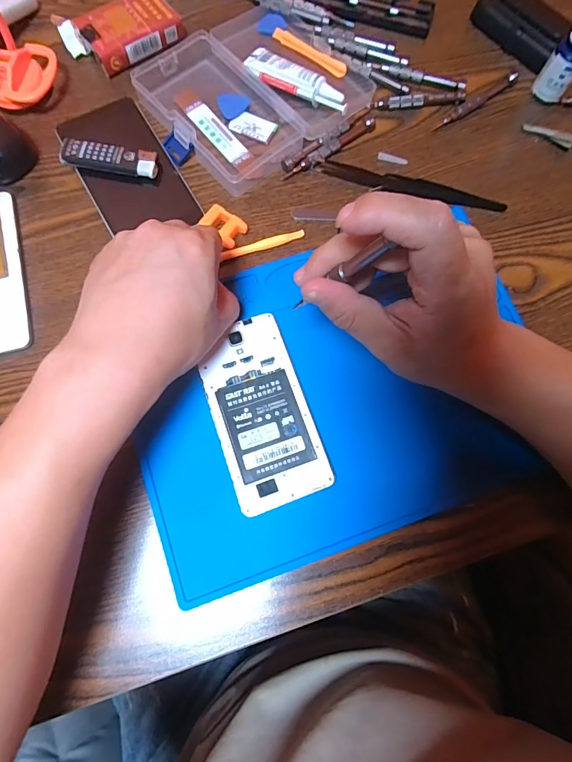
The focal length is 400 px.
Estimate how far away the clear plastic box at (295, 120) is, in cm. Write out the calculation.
Edges: (222, 185), (367, 78)
True size across the line of sight ≈ 16.7 cm
Apparent size = sqrt((367 - 222)^2 + (185 - 78)^2) = 180 px
Distance from the camera = focal length * true size / apparent size = 400 * 16.7 / 180 = 37.1 cm
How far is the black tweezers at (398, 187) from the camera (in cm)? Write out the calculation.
Edges: (314, 166), (507, 206)
True size across the line of sight ≈ 17.4 cm
Apparent size = sqrt((507 - 314)^2 + (206 - 166)^2) = 197 px
Distance from the camera = focal length * true size / apparent size = 400 * 17.4 / 197 = 35.3 cm
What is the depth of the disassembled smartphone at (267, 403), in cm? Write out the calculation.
Edges: (232, 326), (298, 499)
True size across the line of sight ≈ 13.9 cm
Apparent size = sqrt((298 - 232)^2 + (499 - 326)^2) = 185 px
Distance from the camera = focal length * true size / apparent size = 400 * 13.9 / 185 = 30.1 cm
